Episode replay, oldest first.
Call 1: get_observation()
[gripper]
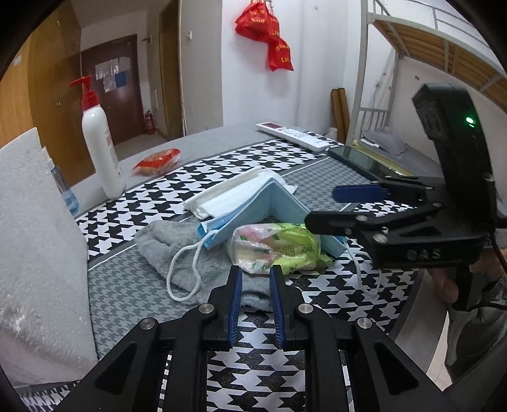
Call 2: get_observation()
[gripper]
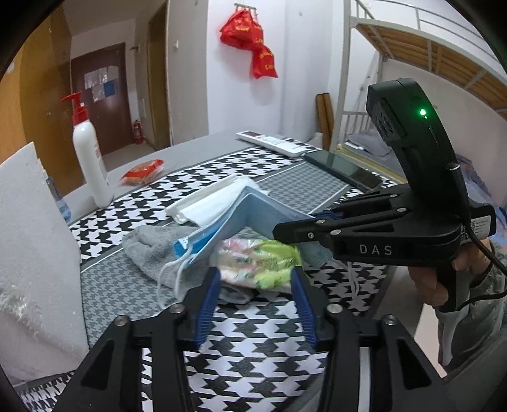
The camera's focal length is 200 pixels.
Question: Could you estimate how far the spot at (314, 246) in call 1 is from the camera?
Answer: 15.0 cm

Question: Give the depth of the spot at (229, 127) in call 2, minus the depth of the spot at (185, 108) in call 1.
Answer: -27.9 cm

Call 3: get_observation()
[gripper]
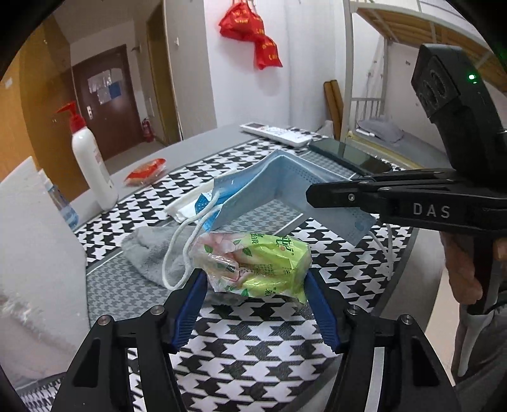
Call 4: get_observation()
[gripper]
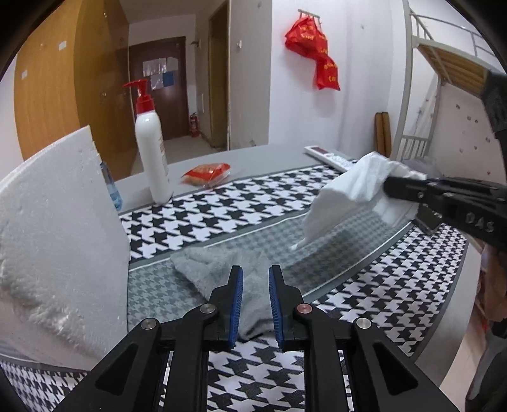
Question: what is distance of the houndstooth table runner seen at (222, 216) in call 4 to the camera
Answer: 27.0 cm

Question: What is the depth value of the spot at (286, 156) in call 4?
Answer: 44.6 cm

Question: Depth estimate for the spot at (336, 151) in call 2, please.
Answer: 132.6 cm

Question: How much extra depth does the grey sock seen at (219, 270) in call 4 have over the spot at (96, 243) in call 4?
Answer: 5.2 cm

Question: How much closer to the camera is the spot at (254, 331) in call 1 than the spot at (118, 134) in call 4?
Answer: 156.6 cm

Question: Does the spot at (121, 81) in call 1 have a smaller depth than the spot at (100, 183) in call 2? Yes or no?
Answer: No

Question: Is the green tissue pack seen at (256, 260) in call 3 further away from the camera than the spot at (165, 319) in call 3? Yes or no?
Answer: Yes

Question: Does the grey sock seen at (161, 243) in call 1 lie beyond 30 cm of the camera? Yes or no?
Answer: No

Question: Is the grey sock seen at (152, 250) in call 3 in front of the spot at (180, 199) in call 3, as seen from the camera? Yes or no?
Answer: Yes

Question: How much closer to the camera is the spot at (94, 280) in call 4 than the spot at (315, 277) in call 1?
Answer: 5.4 cm

